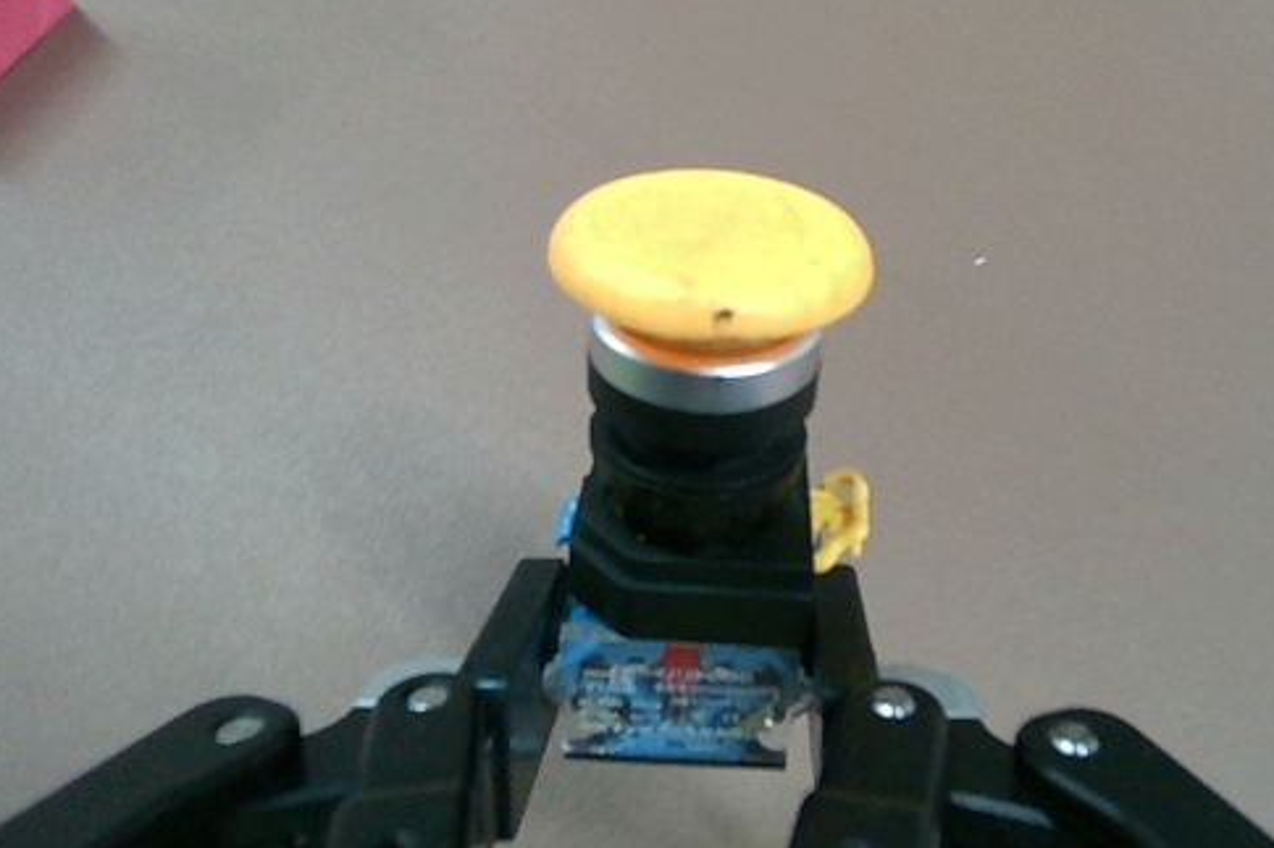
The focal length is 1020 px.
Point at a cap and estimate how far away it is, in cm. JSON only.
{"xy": [710, 255], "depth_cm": 11.3}
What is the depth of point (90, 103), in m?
0.324
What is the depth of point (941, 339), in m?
0.272
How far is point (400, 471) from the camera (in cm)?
24.7
